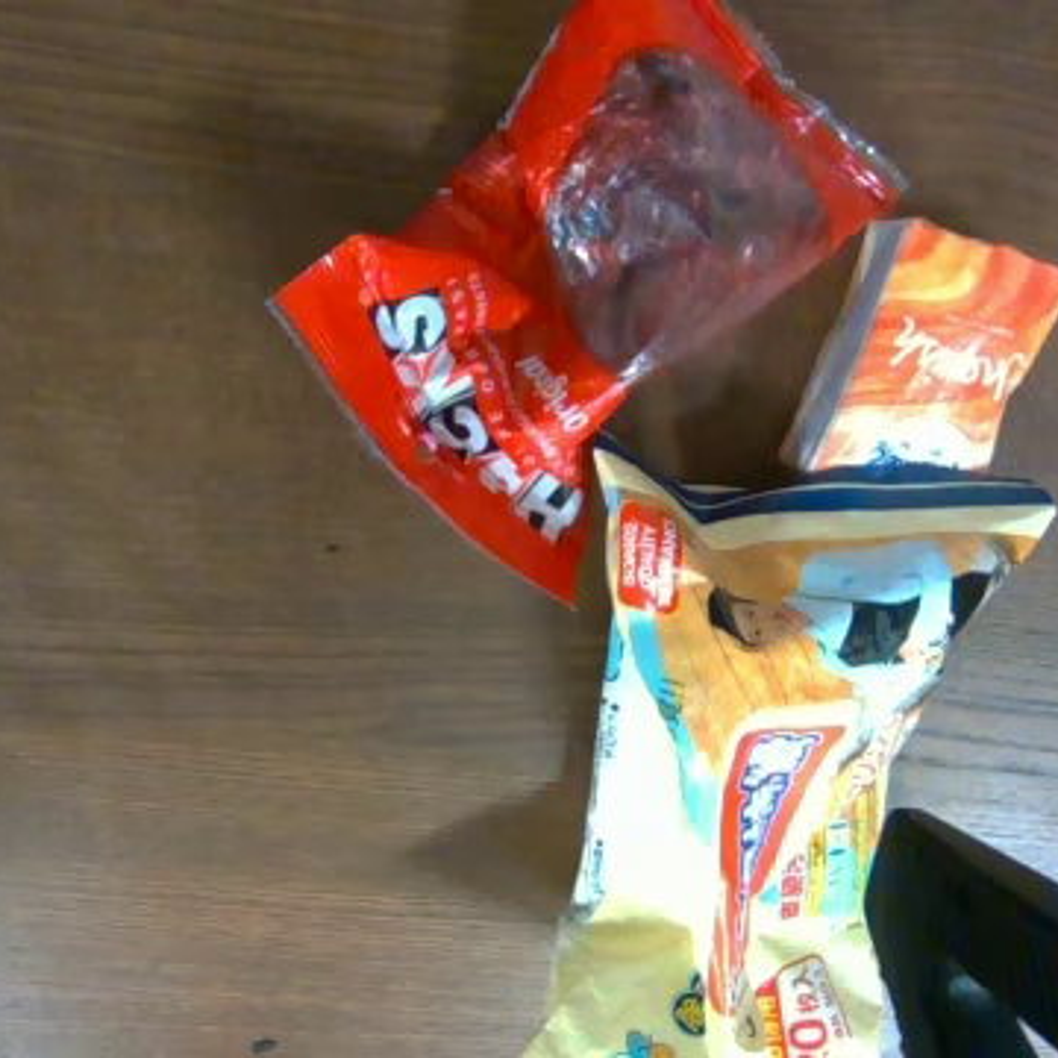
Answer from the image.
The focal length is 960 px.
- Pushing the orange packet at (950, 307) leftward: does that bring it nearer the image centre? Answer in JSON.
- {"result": "yes"}
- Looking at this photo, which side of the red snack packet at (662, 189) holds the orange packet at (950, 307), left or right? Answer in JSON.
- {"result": "right"}
